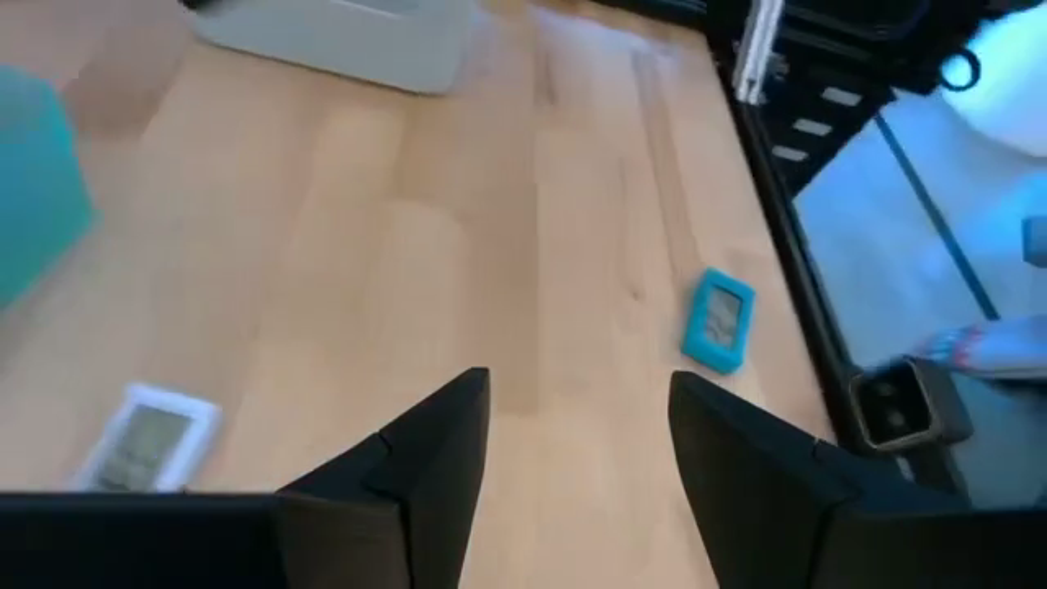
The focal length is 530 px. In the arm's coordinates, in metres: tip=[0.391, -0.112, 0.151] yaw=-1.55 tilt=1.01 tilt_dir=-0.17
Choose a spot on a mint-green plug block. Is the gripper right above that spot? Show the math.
Mint-green plug block: pixel (44, 203)
Where the gripper would land: (450, 545)
Gap right in the picture ≈ -0.200 m
Gap up in the picture ≈ 0.124 m
Picture right, in the arm's axes = (cos(yaw), sin(yaw)) = (cos(-1.55), sin(-1.55)) = (0.021, -1.000)
Picture up, in the arm's axes = (-sin(yaw), cos(yaw)) = (1.000, 0.021)
Move = gap right × picture right + gap up × picture up = -0.200 × (0.021, -1.000) + 0.124 × (1.000, 0.021) = (0.120, 0.203) m
Goal = tip + move = (0.391, -0.112) + (0.120, 0.203) = (0.511, 0.091) m
Length of the move = √(0.120² + 0.203²) = 0.236 m
Lined up (within 0.02 m)? 0.236 ≥ 0.02, so no
